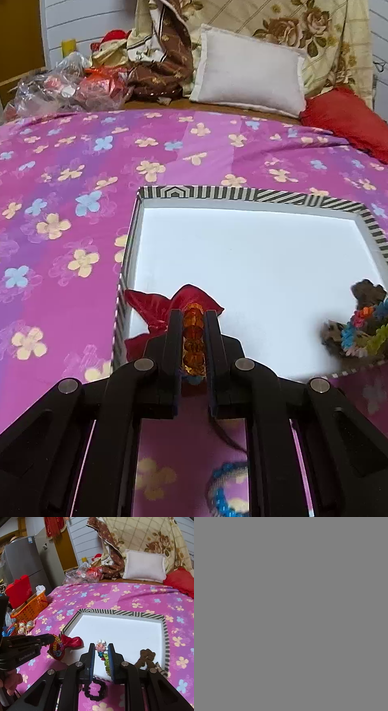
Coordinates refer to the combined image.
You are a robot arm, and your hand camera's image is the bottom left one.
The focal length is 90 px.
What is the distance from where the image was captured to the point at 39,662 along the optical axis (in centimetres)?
25.2

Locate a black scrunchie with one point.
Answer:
(95,690)

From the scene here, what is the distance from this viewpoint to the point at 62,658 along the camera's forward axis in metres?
0.240

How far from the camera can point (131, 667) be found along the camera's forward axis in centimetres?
6.3

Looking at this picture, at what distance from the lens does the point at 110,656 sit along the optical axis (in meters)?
0.086

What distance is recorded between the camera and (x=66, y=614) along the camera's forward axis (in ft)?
1.437

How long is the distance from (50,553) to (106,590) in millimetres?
1489

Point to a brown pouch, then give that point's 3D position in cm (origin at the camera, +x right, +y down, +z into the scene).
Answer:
[146,657], at (11.8, 10.0, 17.7)

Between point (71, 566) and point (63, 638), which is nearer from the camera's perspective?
point (63, 638)

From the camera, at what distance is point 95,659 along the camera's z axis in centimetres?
22.7

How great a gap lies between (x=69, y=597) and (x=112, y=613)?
1.326 ft

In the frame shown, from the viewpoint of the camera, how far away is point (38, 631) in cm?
40.4

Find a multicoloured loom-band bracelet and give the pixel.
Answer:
[102,648]

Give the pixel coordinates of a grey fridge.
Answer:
[24,561]

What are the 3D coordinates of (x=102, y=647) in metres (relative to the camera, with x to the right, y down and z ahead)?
(0.008, 0.045, 0.117)

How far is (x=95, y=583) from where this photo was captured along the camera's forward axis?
0.807 meters

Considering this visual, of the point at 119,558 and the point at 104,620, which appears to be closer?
the point at 104,620

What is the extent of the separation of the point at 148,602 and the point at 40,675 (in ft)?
1.728

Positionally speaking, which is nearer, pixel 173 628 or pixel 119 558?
pixel 173 628

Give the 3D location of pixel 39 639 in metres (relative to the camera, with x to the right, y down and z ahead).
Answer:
(-0.116, 0.048, 0.155)
